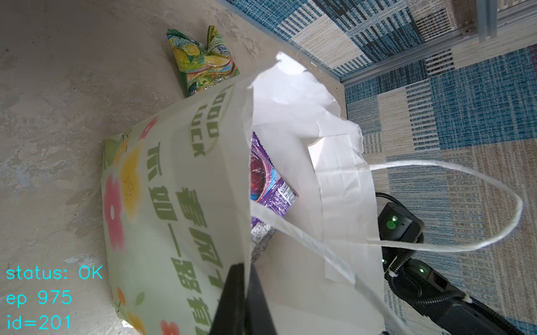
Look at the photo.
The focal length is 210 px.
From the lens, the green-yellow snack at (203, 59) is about 33.6 cm away.
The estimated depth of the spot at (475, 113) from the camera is 66.1 cm.
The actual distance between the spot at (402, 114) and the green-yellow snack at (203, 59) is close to 70.6 cm.
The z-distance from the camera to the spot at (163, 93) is 32.5 cm.
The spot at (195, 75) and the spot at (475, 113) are 76.1 cm apart.
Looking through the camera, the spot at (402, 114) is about 77.5 cm away.
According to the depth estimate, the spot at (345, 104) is 88.6 cm from the camera.
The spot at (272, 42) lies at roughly 55.2 cm from the camera.
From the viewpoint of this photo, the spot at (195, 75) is 33.9 cm away.
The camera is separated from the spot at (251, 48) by 48.7 cm.
